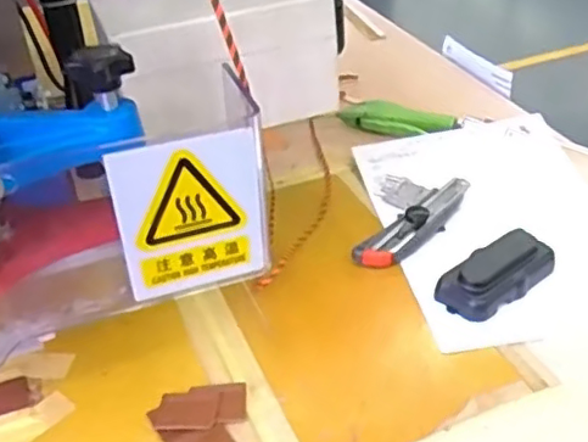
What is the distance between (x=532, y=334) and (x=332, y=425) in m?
0.174

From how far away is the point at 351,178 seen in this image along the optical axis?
711mm

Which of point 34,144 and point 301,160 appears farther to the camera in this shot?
point 301,160

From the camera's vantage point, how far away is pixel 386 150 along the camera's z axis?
0.735m

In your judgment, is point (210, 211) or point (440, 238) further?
point (440, 238)

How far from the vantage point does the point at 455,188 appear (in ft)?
2.166

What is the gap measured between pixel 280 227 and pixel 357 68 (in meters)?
0.461

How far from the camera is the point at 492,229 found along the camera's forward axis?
637mm

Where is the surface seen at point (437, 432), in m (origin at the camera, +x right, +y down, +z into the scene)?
(0.094, 0.138, 0.452)

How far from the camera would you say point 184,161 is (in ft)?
1.253

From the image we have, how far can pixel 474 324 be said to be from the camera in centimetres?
53.5

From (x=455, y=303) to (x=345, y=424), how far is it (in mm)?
137

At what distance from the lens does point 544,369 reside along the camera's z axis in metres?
0.492

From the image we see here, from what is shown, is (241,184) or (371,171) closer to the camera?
(241,184)

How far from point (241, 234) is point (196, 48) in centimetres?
14.9

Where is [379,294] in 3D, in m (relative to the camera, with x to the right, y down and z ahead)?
(0.069, 0.059, 0.569)

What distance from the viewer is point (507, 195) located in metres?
0.674

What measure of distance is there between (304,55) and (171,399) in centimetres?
26.0

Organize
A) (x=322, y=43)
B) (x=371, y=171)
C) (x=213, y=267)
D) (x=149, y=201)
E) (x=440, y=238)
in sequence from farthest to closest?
(x=371, y=171) → (x=440, y=238) → (x=322, y=43) → (x=213, y=267) → (x=149, y=201)

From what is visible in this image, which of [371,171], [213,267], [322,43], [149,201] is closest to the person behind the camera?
[149,201]

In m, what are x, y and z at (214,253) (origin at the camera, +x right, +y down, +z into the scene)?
(-0.047, 0.020, 0.421)

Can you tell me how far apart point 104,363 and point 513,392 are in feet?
0.955

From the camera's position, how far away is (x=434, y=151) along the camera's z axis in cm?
72.9
